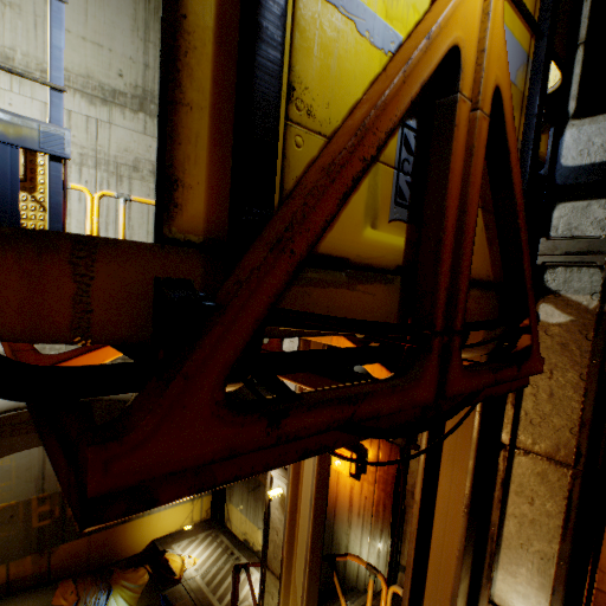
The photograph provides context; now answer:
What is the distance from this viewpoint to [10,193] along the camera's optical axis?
116 inches

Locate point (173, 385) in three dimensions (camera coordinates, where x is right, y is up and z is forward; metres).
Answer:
(-0.26, -0.17, 0.76)

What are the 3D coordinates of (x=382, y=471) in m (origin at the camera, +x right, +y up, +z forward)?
(1.52, -3.23, 6.98)

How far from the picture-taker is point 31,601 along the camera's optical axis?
7.60 meters

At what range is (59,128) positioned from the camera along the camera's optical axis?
3.11m

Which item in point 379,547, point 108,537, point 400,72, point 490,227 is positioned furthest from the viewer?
point 108,537

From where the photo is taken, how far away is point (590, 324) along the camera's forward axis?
2.64m

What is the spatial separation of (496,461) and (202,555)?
32.2 ft

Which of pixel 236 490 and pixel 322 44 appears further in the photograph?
pixel 236 490

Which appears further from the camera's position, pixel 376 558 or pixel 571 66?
pixel 376 558

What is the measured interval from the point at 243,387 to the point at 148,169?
19.3 ft

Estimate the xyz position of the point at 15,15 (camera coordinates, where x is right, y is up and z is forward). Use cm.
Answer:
(-560, 556, 786)

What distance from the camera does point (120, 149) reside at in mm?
9218

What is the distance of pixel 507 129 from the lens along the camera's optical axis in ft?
5.36

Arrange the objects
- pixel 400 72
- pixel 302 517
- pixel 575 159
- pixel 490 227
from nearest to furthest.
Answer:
pixel 400 72, pixel 490 227, pixel 575 159, pixel 302 517

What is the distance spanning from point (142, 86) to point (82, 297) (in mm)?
10608

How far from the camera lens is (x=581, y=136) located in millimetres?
2756

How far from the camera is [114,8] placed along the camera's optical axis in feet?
29.5

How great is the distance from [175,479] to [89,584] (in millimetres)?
10777

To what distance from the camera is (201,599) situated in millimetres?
8412

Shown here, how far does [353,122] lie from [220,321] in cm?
69

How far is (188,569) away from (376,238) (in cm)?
1110
